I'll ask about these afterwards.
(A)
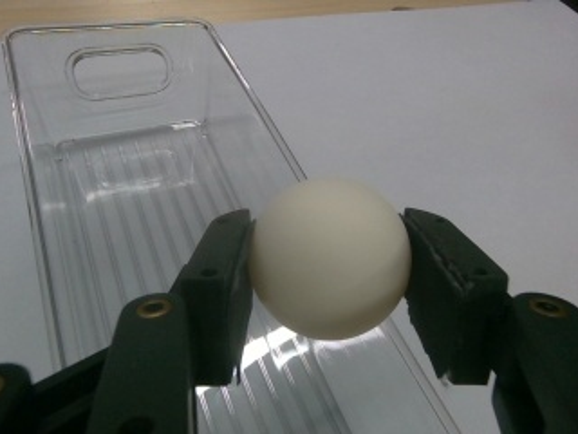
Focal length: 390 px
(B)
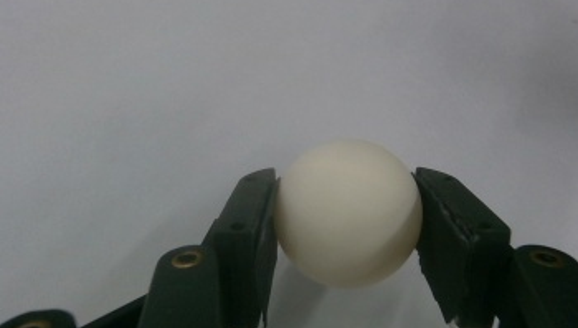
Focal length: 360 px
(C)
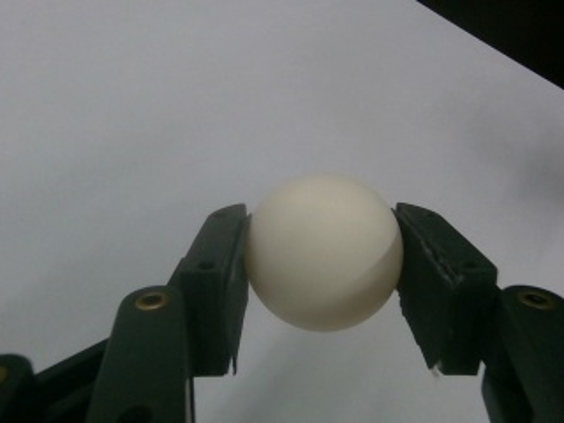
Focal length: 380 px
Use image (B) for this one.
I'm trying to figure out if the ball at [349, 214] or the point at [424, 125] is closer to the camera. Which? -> ball at [349, 214]
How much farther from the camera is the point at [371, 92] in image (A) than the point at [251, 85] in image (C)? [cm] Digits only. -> 4.4
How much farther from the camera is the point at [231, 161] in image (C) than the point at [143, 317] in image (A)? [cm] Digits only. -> 17.9
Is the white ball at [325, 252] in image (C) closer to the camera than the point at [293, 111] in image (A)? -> Yes
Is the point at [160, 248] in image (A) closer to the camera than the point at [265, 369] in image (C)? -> No
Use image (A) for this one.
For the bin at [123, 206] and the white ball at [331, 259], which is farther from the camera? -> bin
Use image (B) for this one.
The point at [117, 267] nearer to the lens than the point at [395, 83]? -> Yes
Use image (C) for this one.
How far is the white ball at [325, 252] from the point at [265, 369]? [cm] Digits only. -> 12.2
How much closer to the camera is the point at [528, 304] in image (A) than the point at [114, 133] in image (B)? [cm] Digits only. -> 9.4
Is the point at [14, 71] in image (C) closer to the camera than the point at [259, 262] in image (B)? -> No
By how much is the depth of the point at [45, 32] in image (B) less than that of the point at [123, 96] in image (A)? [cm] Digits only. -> 4.8
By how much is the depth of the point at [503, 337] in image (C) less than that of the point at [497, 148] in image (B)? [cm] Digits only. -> 11.4
